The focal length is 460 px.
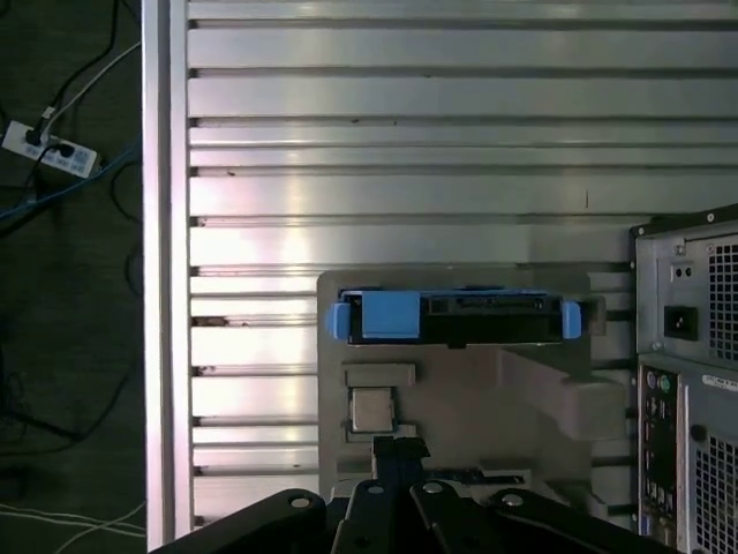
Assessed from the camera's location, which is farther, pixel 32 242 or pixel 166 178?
pixel 32 242

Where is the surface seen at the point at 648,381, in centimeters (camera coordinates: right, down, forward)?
(21.8, 7.6, 34.9)

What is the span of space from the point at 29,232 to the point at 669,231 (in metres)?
1.39

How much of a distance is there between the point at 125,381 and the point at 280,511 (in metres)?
1.26

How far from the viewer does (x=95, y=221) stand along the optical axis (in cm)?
118.3

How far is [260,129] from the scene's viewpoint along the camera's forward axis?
36.8 cm

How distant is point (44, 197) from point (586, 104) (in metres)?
1.28

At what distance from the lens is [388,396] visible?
352mm

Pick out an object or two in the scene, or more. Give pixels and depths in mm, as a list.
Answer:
- disk (460,320): 213 mm

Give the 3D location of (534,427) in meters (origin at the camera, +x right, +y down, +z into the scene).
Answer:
(0.134, 0.116, 0.362)

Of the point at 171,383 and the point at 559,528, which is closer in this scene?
the point at 559,528

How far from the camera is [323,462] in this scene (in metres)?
0.36

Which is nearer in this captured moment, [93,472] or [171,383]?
[171,383]

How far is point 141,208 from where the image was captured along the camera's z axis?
1.19 meters

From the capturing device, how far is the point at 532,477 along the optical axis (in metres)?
0.36

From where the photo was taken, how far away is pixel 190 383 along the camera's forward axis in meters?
0.36

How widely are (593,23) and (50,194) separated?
1.28m

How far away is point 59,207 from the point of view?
1.18 m
